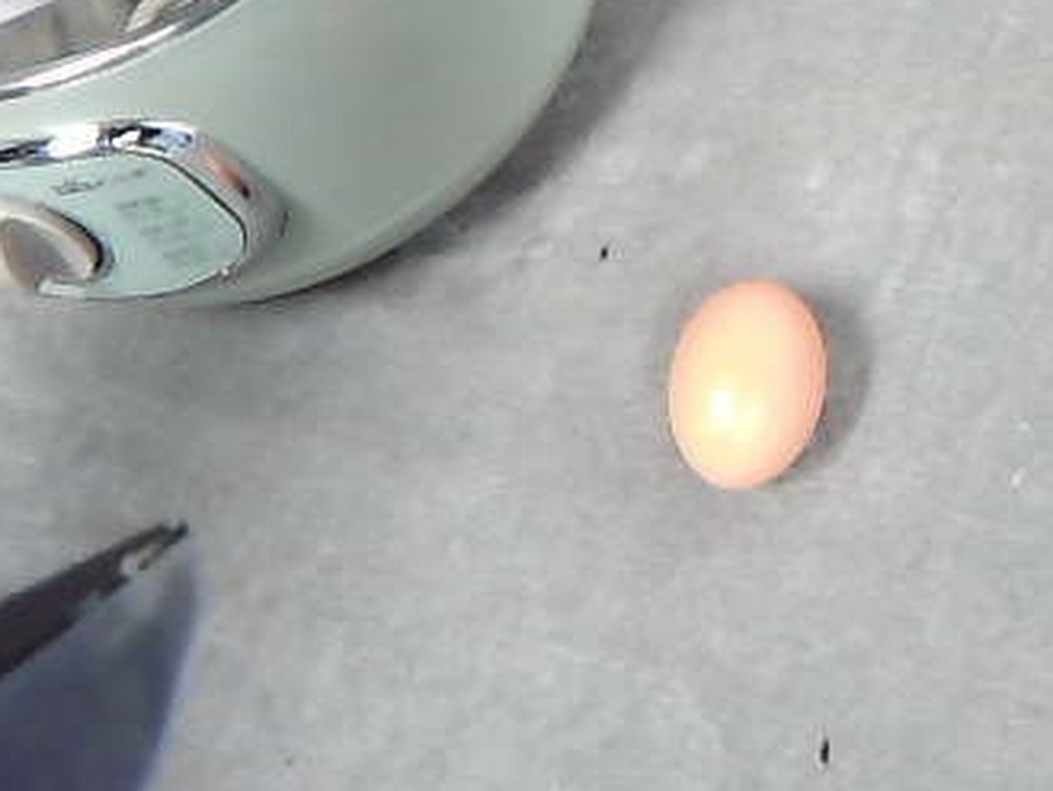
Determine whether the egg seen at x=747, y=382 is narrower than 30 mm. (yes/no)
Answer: No.
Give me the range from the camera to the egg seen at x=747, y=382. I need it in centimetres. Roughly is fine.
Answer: 38 cm.
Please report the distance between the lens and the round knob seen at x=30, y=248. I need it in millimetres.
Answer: 383 mm.
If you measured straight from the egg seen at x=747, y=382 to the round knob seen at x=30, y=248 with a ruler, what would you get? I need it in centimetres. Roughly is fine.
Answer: 19 cm.
